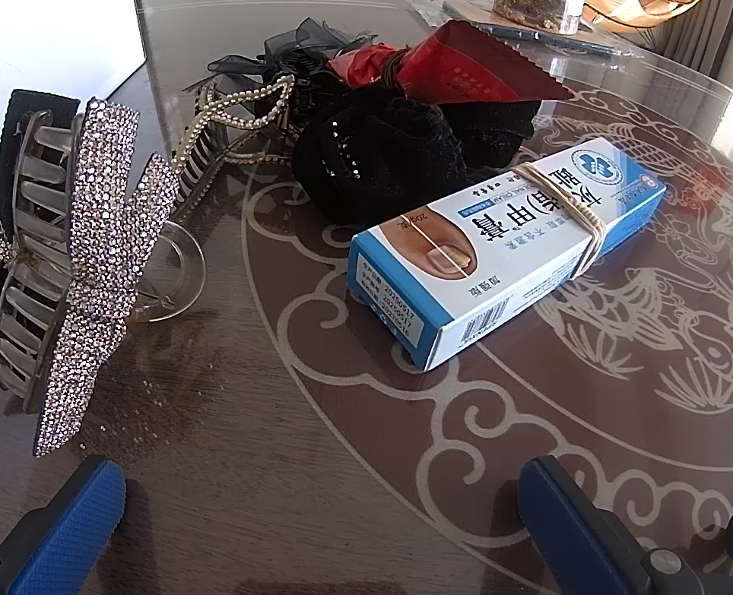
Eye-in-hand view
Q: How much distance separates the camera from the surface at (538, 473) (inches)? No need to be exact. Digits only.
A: 4
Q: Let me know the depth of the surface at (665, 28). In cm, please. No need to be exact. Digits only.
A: 185
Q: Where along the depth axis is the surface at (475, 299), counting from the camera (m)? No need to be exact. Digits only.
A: 0.13
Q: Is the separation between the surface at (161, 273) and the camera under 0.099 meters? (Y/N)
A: N
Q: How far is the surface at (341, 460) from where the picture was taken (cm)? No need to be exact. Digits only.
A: 13
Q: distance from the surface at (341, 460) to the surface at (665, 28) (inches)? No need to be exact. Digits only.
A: 111
